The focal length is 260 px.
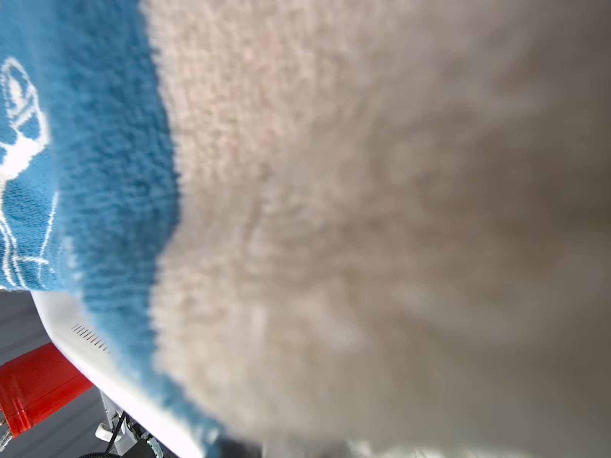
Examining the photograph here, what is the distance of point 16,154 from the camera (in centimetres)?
12.8

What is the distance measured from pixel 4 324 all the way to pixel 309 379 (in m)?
0.733

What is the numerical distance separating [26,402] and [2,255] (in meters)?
0.417

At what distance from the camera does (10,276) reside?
0.144 meters

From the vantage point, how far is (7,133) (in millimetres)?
118

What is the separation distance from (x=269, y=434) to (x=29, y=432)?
83.6 cm

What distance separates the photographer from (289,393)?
6.5 cm

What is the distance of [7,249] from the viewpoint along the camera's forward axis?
144mm

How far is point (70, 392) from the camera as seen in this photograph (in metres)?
0.422

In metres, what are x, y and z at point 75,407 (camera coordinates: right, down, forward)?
(-0.564, 0.410, 0.586)

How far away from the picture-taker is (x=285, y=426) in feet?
0.202

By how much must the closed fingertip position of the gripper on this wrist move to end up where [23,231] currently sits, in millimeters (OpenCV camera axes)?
(-185, -47, 65)

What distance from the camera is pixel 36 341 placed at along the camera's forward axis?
1.657ft

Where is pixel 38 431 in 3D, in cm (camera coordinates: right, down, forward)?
(-59.8, 42.4, 52.9)

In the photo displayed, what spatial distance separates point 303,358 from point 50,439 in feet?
2.859

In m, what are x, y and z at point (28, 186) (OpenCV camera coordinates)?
(-0.167, -0.024, 0.139)

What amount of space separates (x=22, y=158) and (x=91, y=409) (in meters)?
0.784

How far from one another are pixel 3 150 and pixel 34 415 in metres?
0.492

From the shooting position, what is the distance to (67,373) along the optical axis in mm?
414
